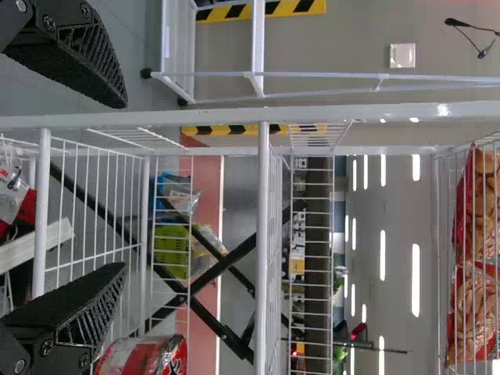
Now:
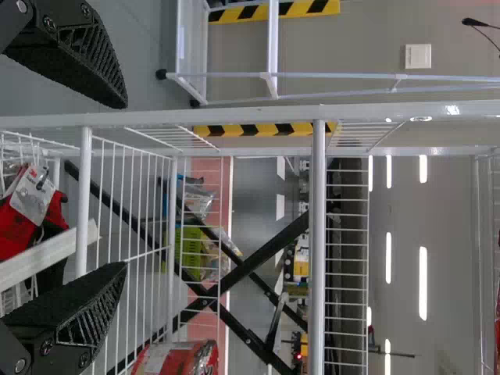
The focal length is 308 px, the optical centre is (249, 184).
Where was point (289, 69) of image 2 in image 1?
[274, 69]
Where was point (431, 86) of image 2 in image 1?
[416, 84]
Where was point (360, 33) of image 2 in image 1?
[346, 32]
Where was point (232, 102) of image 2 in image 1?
[219, 102]
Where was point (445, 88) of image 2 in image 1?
[430, 86]
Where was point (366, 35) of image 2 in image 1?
[352, 34]
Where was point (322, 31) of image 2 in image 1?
[308, 30]
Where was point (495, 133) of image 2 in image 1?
[478, 130]
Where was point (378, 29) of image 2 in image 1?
[363, 28]
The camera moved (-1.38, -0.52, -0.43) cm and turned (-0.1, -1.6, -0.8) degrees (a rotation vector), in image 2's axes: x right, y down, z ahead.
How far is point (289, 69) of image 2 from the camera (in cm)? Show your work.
Match in image 1: (274, 69)
Lens distortion: small
With the camera's turn undone = (274, 69) rotated by (0.1, 1.6, 0.8) degrees = (284, 68)
Disparity in x = 284 − 289 = -5 px, too small to triangulate
Estimated depth ≈ 161.8 cm
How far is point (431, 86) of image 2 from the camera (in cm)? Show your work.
Match in image 1: (416, 84)
Lens distortion: small
With the camera's turn undone = (416, 84) rotated by (0.1, 1.6, 0.8) degrees = (429, 84)
Disparity in x = 429 − 431 = -2 px, too small to triangulate
Estimated depth ≈ 147.9 cm
